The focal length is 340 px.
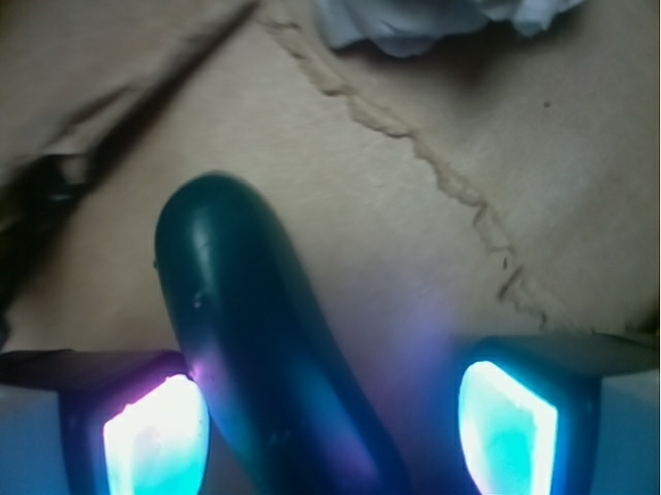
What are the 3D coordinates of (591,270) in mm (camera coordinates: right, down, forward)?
(54, 4, 62)

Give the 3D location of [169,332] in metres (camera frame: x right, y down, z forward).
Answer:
(-0.031, 0.017, 0.072)

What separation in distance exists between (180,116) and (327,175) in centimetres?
3.3

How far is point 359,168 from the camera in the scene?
2.64 inches

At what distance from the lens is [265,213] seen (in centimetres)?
6.4

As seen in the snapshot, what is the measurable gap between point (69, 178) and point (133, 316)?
0.102ft

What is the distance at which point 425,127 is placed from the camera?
2.57 inches

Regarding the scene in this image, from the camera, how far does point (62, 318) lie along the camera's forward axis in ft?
0.25

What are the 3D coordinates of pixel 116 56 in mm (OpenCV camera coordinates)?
(-41, -41, 67)

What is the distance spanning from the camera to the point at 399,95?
6.5 centimetres

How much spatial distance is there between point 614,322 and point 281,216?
0.07 m

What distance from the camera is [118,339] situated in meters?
0.07

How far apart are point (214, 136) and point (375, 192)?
34 mm

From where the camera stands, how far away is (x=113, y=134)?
0.221 feet

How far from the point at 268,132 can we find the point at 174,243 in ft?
0.09

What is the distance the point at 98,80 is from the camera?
2.67 inches

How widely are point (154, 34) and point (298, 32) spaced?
0.03 m

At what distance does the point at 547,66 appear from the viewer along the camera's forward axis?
6.1 centimetres
